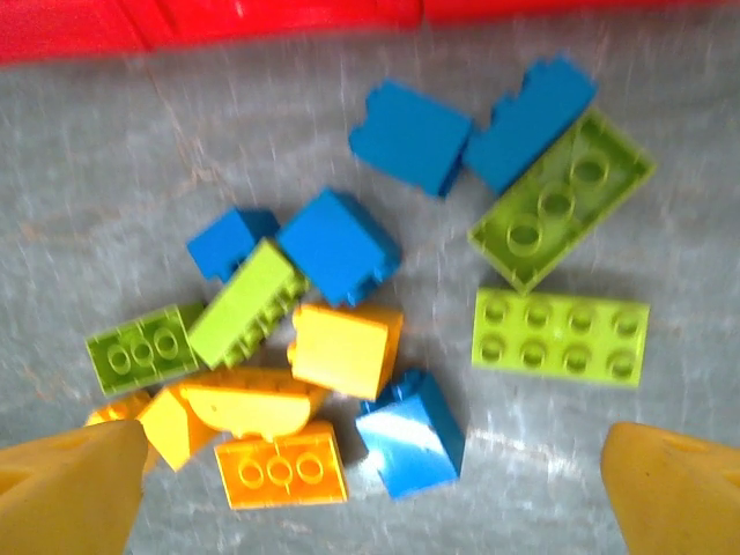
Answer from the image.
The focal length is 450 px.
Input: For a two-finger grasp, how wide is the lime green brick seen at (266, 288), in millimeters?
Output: 30 millimeters
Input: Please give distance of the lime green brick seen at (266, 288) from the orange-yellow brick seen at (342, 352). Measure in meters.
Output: 0.04 meters
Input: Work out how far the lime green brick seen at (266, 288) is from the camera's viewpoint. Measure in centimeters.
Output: 19 centimeters
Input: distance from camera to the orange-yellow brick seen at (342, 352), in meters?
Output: 0.19 meters
